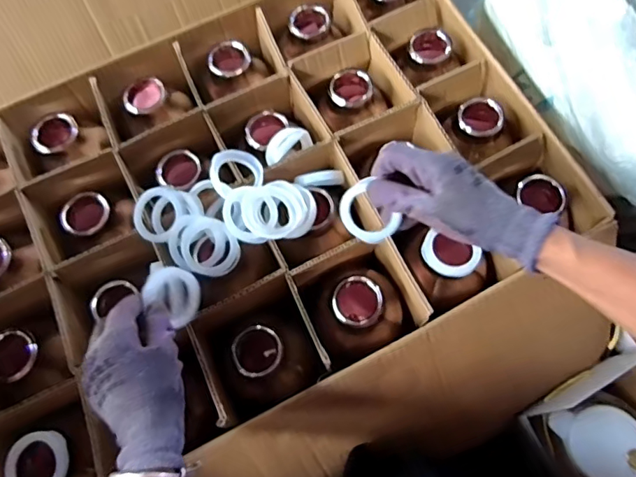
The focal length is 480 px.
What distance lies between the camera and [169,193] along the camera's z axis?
1.680ft

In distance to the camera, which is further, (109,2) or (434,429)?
(109,2)

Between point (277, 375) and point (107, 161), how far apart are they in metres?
0.327

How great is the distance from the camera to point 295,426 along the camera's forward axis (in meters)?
0.473

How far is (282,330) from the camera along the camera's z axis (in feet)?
1.744

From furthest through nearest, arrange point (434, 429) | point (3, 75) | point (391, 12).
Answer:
point (3, 75), point (391, 12), point (434, 429)

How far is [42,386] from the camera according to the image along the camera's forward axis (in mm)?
534

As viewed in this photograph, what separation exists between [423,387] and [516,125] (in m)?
0.343

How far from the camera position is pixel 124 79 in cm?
62.6

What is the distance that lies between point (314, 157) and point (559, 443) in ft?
1.530

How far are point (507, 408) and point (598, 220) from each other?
0.248 meters

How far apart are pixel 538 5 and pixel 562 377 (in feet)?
1.532

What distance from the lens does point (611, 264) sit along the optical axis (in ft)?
1.149

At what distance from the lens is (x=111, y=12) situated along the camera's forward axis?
2.387ft

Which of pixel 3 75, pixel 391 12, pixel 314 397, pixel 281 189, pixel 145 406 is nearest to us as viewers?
pixel 145 406

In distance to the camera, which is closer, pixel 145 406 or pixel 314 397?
pixel 145 406

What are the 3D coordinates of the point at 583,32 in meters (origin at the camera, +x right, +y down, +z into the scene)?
(0.311, -0.241, 0.563)

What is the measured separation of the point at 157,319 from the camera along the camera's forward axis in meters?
0.426

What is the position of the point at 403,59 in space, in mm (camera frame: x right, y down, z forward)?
(108, -225, 605)

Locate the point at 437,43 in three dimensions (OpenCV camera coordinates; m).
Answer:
(0.151, -0.247, 0.607)

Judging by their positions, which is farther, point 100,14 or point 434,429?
point 100,14

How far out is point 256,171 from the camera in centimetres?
53.5

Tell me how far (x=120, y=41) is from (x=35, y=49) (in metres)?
0.120
